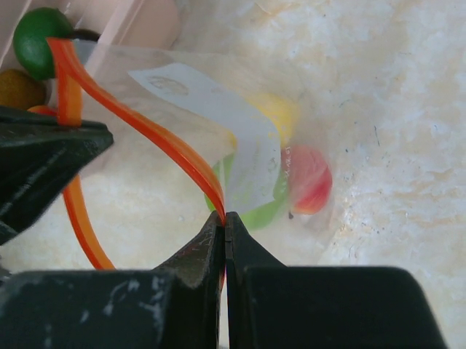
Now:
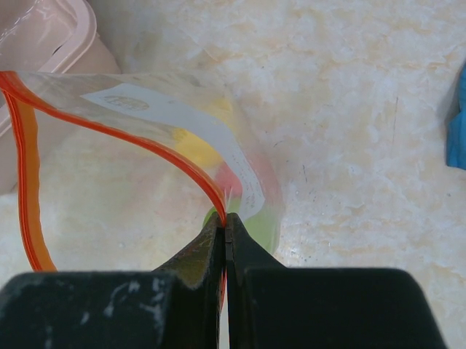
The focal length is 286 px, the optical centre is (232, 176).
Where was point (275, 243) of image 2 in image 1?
[343, 214]
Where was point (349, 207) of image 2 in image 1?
[432, 172]
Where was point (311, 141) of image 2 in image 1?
[384, 97]
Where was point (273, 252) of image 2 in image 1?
[341, 224]
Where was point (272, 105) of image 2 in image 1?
[337, 59]
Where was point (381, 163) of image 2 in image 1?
out of view
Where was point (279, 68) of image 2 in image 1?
[344, 15]
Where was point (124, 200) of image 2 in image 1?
[181, 173]
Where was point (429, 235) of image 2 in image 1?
out of view
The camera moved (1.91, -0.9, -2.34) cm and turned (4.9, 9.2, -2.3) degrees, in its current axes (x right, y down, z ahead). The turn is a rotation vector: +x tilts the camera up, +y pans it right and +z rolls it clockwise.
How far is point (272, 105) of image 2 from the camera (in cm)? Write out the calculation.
Same point in image 1: (337, 59)
Lens distortion: small
Corrected for the turn = (337, 59) rotated by (-4.9, -9.2, 2.3) degrees = (289, 94)
Parallax in x = 289 - 272 = 17 px
Pixels from centre = 289 - 232 = 57 px
Depth = (focal length × move right - pixels from centre × move ahead) / parallax = (286 × 1.91 - 57 × (-2.34)) / 17 = (546.26 - (-133.38)) / 17 = 679.64 / 17 = 40.0 cm
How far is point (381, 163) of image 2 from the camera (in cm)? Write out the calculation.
Same point in image 1: out of view, so can't triangulate
Depth ≈ 39.2 cm
